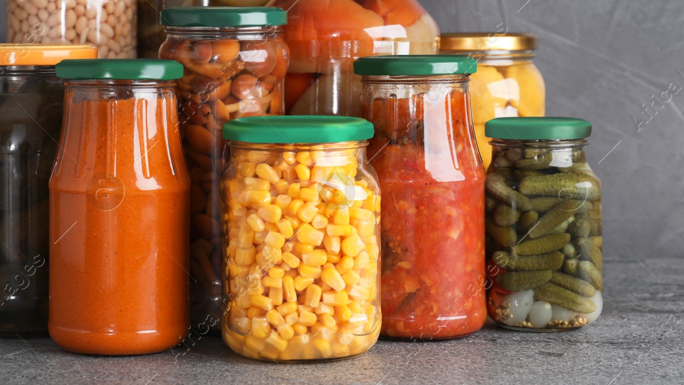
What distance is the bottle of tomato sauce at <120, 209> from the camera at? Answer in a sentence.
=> Looking through the camera, the bottle of tomato sauce at <120, 209> is about 75.0 cm away.
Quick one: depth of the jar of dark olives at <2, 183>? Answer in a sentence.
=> The z-distance from the camera to the jar of dark olives at <2, 183> is 79.4 cm.
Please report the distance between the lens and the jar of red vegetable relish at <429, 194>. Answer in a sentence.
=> The jar of red vegetable relish at <429, 194> appears at a camera distance of 77.9 cm.
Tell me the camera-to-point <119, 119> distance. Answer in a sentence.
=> The distance between the lens and point <119, 119> is 75.5 cm.
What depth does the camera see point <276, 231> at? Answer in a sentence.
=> Relative to the camera, point <276, 231> sits at a depth of 73.3 cm.
